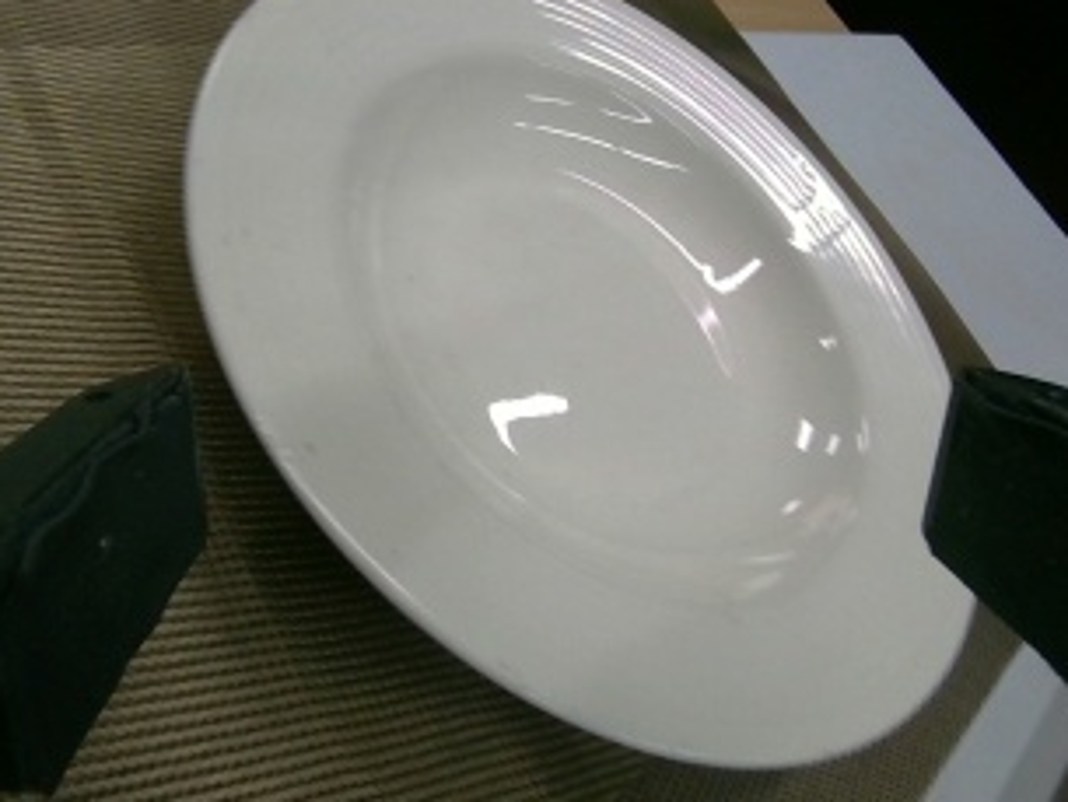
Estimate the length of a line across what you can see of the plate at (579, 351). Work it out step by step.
Real span ≈ 19.9 cm
Edge pixels: (242, 16), (925, 700)
Span in the image = √((925 − 242)² + (700 − 16)²) = 967 px
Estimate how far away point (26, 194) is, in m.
0.156
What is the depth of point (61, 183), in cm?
16.0
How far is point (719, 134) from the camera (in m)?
0.243
